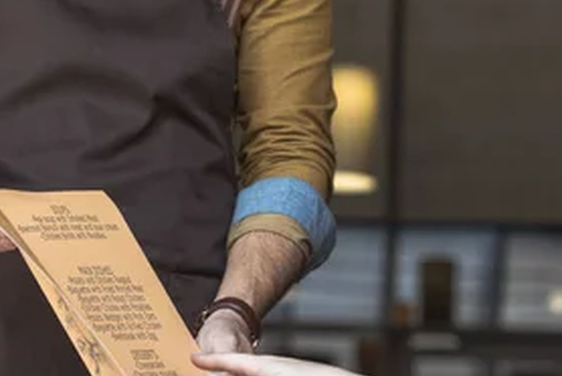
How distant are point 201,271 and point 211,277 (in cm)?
1

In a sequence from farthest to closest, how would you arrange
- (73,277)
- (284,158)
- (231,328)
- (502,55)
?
(502,55), (284,158), (231,328), (73,277)

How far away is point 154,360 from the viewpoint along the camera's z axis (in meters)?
1.10

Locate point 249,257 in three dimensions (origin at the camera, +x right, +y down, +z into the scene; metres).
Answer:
(-0.03, 0.07, 1.48)

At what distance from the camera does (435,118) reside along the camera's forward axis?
8.47 metres

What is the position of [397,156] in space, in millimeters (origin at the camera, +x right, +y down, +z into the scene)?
(657, -178, 8444)

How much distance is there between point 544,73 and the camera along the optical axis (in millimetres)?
8311

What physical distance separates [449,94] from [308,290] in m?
1.37

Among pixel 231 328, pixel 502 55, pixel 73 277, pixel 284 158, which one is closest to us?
pixel 73 277

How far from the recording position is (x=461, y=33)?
8.52m

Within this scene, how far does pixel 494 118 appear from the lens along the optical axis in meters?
8.43

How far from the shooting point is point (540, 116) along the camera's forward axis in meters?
8.28

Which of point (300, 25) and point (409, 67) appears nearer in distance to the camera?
point (300, 25)

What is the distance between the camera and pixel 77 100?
5.02 feet

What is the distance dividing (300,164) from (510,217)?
285 inches

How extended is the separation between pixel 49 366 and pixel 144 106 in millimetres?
285

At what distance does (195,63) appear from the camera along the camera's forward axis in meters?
1.57

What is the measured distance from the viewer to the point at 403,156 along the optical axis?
848 cm

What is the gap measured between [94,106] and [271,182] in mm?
203

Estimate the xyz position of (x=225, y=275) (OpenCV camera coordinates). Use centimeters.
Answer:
(-6, 9, 149)

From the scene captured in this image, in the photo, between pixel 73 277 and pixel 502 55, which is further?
pixel 502 55

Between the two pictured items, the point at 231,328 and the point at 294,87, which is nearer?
the point at 231,328

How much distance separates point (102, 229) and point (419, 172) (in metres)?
7.45
